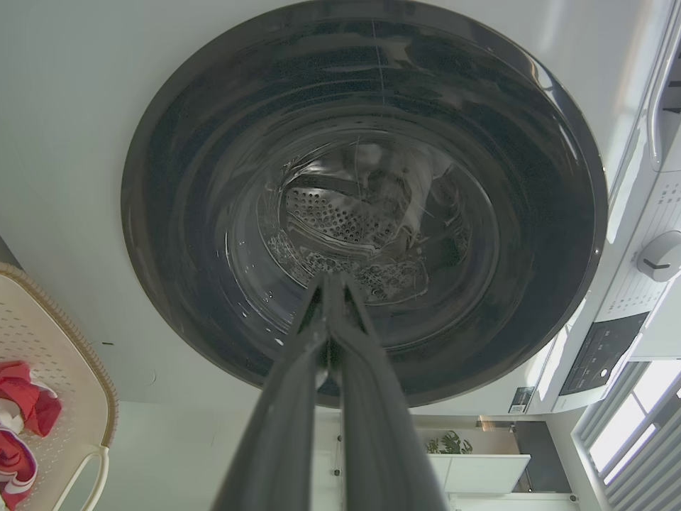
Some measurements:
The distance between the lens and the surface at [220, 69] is 25.7 centimetres.
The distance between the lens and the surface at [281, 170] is 34.6 centimetres.
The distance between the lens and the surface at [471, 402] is 49.6 centimetres.
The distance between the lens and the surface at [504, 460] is 187.7 centimetres.
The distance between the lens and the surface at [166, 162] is 30.5 centimetres.
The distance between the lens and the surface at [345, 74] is 26.3 centimetres.
